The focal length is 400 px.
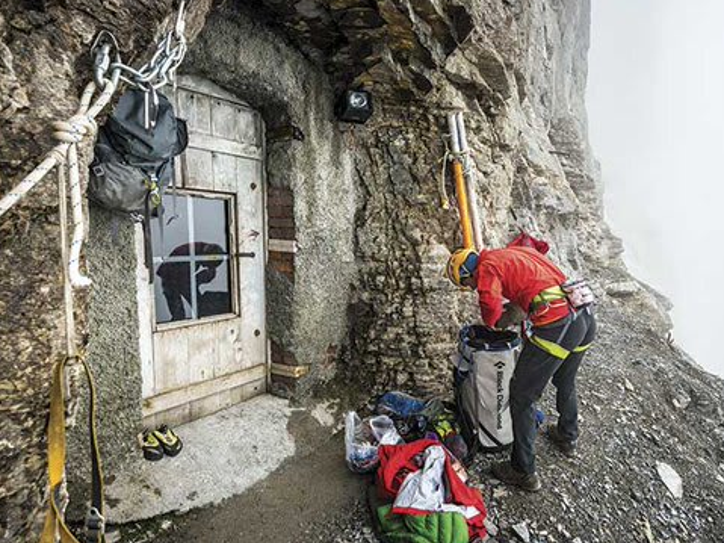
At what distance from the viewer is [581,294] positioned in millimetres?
3063

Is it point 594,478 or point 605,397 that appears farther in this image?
point 605,397

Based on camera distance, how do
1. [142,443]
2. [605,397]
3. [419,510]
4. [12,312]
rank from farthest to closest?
[605,397] → [142,443] → [419,510] → [12,312]

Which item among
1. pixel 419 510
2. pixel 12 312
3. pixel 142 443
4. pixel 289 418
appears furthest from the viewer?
pixel 289 418

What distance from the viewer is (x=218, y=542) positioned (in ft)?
7.90

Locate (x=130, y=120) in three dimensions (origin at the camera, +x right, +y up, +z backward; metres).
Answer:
(-1.37, 0.89, -2.47)

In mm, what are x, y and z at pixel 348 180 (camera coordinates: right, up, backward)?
(-130, 929, -4173)

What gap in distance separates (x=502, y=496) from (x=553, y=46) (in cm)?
1625

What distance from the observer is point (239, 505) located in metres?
2.71

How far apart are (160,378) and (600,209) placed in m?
17.2

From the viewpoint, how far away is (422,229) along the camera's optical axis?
13.8ft

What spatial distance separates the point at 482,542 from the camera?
253 cm

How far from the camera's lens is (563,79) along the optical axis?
655 inches

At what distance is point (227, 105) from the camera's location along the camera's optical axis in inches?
138

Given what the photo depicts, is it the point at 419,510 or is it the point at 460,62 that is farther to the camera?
the point at 460,62

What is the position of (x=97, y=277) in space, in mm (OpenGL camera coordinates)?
(-1637, -41, -2572)

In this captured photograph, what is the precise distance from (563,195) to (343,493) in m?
9.27

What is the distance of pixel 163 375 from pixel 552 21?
17250 mm

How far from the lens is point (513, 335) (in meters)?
3.53

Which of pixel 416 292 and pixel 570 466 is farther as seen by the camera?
pixel 416 292

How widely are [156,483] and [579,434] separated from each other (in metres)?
3.65

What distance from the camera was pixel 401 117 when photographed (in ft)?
13.6

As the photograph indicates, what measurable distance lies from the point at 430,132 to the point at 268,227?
1.93m
